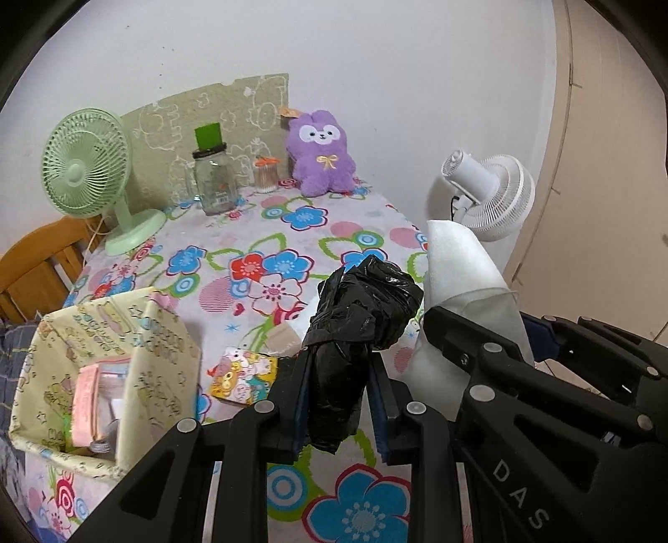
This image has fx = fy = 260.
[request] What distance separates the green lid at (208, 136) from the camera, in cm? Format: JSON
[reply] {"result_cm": 37.9}
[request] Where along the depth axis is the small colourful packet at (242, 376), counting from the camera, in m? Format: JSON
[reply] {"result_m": 0.203}
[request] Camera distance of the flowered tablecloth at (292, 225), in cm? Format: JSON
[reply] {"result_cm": 42.9}
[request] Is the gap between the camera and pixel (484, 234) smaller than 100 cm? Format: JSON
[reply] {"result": true}
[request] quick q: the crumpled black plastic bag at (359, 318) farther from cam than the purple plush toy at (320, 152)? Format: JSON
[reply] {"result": false}
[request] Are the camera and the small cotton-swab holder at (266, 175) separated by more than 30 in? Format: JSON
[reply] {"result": false}
